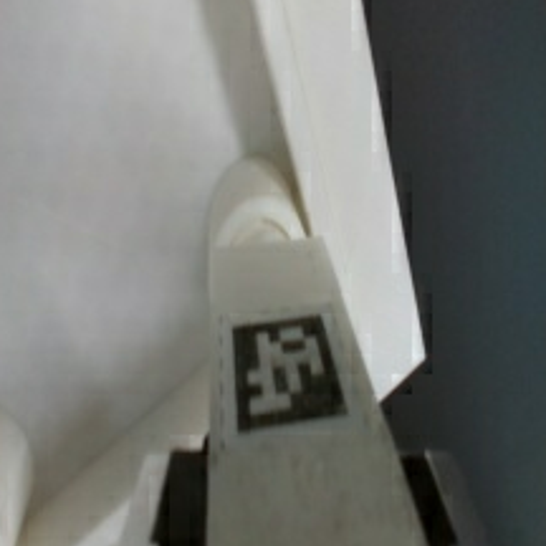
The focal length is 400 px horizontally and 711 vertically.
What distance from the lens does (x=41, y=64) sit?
0.13 metres

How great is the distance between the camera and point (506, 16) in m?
0.15

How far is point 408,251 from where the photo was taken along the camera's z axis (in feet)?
0.56

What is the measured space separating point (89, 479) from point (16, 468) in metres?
0.03

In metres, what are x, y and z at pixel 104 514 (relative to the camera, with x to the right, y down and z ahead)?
(-0.060, 0.049, 0.144)

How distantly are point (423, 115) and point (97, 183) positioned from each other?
12.4 centimetres

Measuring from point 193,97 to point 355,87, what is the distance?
0.185ft

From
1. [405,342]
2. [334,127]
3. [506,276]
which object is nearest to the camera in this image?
[334,127]

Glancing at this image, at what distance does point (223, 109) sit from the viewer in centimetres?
14.3

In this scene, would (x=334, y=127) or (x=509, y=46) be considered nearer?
(x=334, y=127)

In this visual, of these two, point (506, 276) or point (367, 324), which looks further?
point (506, 276)

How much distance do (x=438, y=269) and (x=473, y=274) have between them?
0.058 ft

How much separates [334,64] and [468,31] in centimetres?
6.9

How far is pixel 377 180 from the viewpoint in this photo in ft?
0.42

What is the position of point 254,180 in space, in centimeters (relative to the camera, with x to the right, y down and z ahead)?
(-0.6, -1.8, 13.5)

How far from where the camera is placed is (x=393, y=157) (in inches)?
6.29

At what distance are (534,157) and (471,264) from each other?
1.40 inches

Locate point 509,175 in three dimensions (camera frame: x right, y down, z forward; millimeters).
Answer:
(101, -23, 170)

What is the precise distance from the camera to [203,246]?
15.3cm

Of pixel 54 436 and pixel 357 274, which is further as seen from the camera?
pixel 54 436

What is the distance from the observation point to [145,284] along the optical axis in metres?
0.15

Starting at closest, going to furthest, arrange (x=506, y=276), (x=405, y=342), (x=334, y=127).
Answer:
(x=334, y=127) → (x=405, y=342) → (x=506, y=276)

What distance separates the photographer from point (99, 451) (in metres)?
0.17
